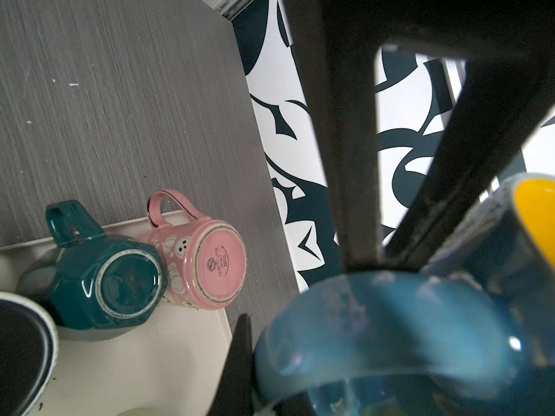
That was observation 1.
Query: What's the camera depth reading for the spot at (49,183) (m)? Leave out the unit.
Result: 0.235
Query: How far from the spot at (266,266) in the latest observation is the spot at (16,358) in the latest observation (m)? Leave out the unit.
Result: 0.393
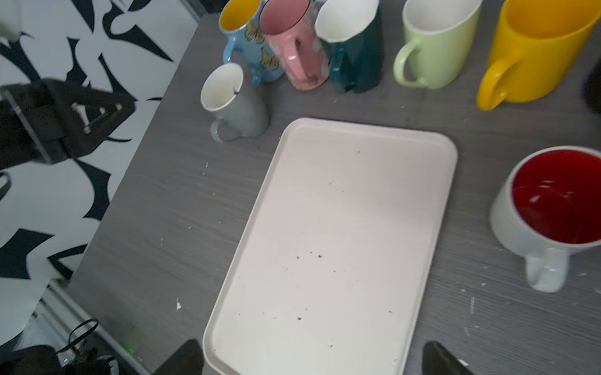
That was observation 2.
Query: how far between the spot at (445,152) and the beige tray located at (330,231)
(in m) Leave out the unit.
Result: 0.183
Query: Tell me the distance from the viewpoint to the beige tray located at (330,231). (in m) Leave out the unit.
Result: 0.371
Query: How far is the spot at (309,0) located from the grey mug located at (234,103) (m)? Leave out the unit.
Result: 0.172
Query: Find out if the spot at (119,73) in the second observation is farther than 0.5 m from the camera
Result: Yes
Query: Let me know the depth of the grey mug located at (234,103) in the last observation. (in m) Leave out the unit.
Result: 0.412
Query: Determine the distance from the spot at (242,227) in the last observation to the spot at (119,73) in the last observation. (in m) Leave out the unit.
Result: 0.509
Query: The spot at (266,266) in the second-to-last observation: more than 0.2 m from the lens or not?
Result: Yes
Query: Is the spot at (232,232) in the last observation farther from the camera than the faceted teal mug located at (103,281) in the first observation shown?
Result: Yes
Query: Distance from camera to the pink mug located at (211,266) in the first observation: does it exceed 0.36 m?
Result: No
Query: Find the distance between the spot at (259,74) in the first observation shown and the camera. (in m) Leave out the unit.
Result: 0.605
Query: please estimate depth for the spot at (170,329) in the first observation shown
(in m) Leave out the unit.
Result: 0.304
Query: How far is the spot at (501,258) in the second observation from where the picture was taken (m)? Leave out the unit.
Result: 0.278
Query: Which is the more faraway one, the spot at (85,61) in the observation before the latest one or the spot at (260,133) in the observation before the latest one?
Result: spot at (260,133) in the observation before the latest one
